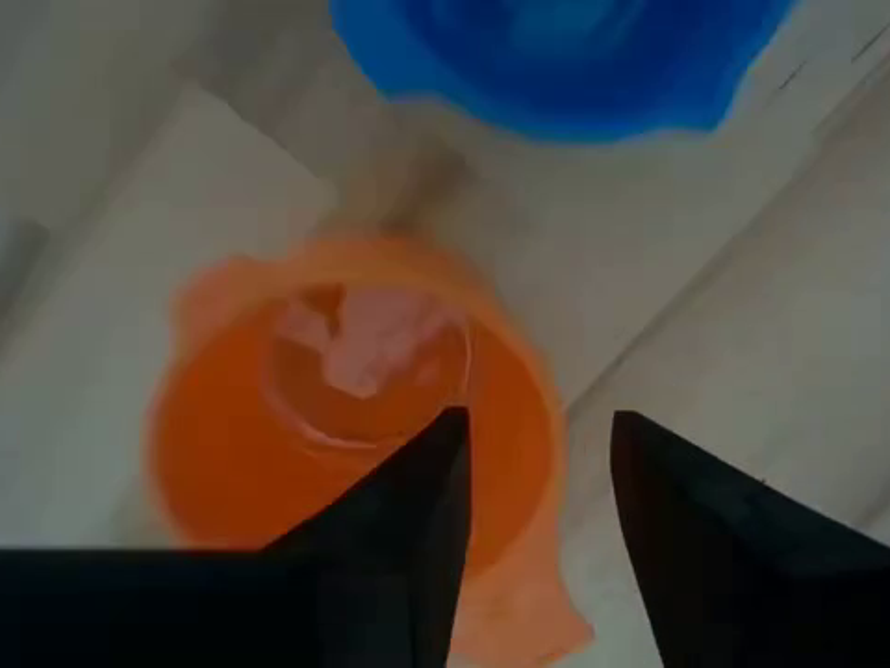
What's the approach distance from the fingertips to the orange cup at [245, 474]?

0.053 m

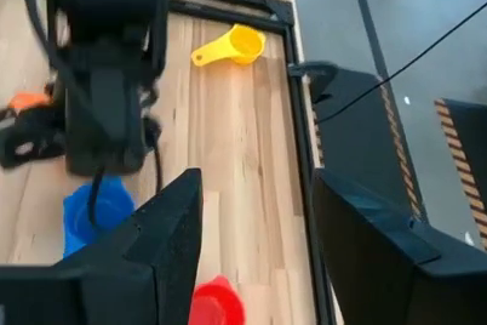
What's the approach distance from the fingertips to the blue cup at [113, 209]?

0.324 m

